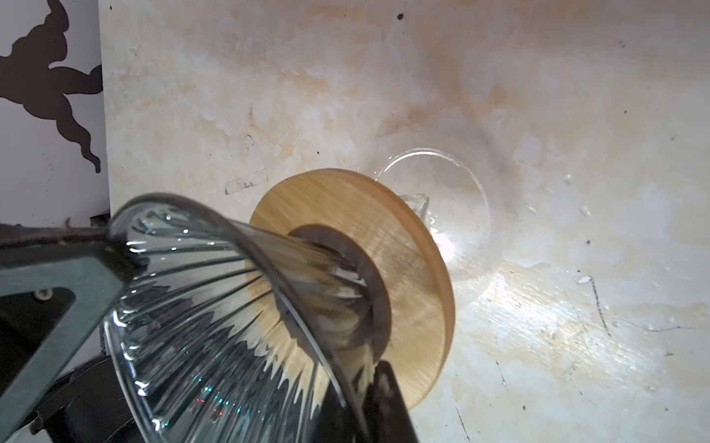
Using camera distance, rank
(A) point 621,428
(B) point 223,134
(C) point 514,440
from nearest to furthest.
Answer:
1. (A) point 621,428
2. (C) point 514,440
3. (B) point 223,134

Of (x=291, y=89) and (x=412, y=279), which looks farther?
(x=291, y=89)

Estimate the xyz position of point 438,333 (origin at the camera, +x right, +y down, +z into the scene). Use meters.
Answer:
(0.029, 0.036, 0.120)

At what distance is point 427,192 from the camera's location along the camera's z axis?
23.4 cm

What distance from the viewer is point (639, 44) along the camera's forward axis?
15.4 centimetres

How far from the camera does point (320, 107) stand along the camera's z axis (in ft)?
0.87

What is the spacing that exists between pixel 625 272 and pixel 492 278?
0.07 metres

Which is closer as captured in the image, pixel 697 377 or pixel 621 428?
pixel 697 377

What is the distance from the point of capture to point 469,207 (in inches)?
8.72

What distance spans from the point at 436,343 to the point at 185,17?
36.8 centimetres

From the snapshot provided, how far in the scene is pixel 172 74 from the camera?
358 millimetres

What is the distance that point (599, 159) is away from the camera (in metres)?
0.18

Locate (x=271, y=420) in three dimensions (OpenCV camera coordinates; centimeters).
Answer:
(-3.2, 7.0, 13.5)

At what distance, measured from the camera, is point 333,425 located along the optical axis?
0.07 metres

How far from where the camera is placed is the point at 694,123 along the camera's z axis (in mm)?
152

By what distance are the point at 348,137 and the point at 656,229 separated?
0.641 ft

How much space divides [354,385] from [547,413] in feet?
0.70
